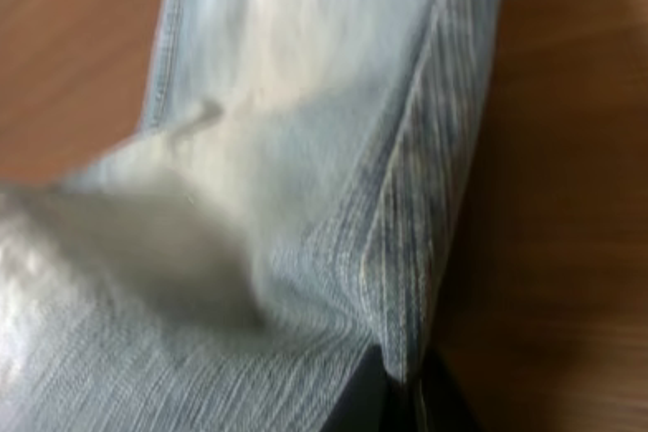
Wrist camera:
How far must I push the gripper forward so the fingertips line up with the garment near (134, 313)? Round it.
7 centimetres
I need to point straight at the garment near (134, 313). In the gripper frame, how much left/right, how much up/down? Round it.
9 centimetres to the left, 5 centimetres down
